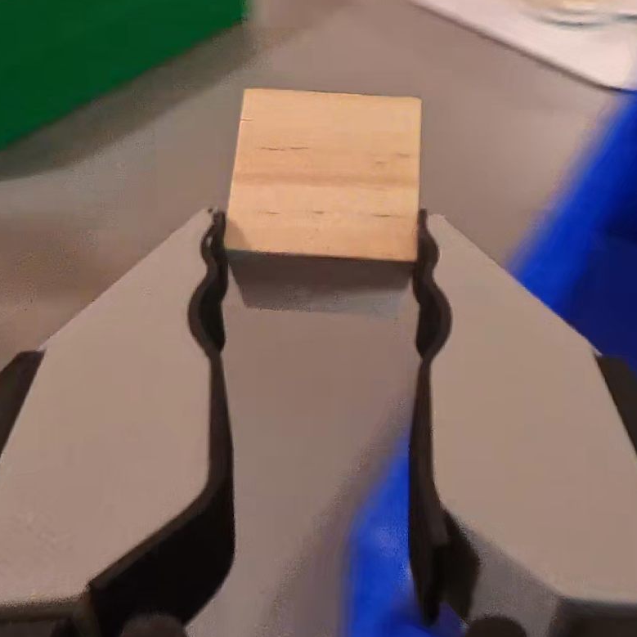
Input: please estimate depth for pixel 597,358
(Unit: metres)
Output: Pixel 597,358 sits about 0.094 metres away.
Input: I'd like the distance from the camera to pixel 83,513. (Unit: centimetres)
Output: Estimated at 7.2 centimetres.
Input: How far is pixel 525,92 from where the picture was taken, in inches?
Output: That's 18.3 inches.
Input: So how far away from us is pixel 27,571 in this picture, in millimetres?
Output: Estimated at 66 millimetres.
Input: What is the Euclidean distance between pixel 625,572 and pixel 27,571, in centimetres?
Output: Roughly 5.9 centimetres.
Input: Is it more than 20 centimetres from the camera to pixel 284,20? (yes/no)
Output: yes
